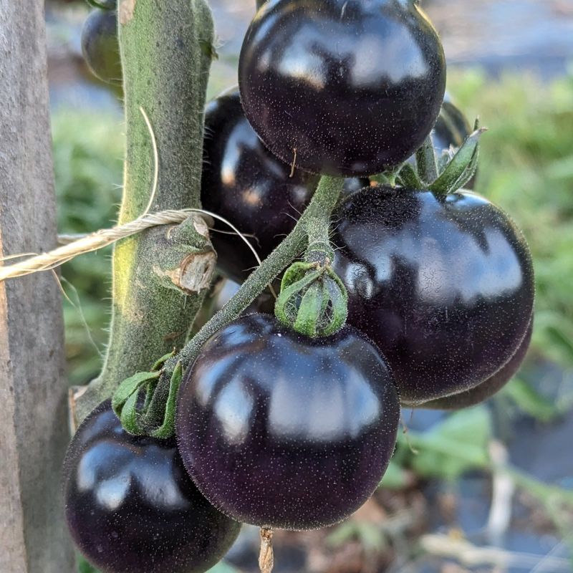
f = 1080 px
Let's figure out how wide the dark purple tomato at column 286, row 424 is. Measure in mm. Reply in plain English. Edge to edge, the dark purple tomato at column 286, row 424 spans 47 mm.
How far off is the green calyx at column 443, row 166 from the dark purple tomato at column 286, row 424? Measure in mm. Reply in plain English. Between the dark purple tomato at column 286, row 424 and the green calyx at column 443, row 166, the distance is 93 mm.
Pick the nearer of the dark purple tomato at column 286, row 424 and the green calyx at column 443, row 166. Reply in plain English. Comparing the dark purple tomato at column 286, row 424 and the green calyx at column 443, row 166, the smaller distance from the camera belongs to the dark purple tomato.
